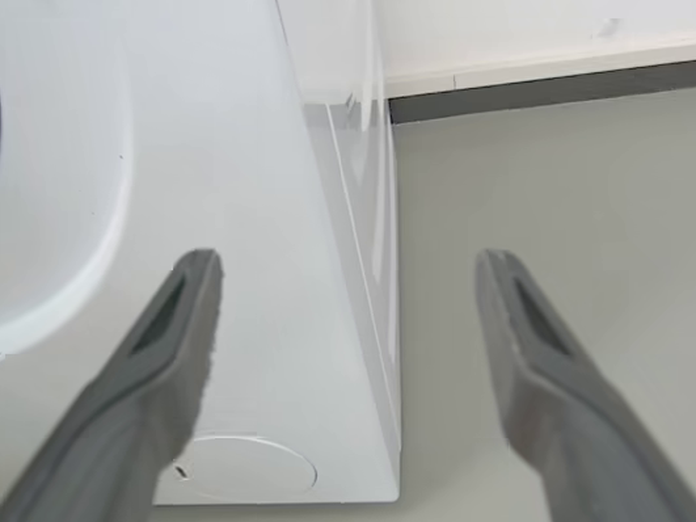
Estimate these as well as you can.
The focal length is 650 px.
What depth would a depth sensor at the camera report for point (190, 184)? 29.9 cm.
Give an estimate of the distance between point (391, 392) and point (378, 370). 8.1 cm.
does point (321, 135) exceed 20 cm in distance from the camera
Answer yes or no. Yes.
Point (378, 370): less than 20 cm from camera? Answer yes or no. No.
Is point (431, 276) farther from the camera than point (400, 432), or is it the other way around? Point (431, 276).
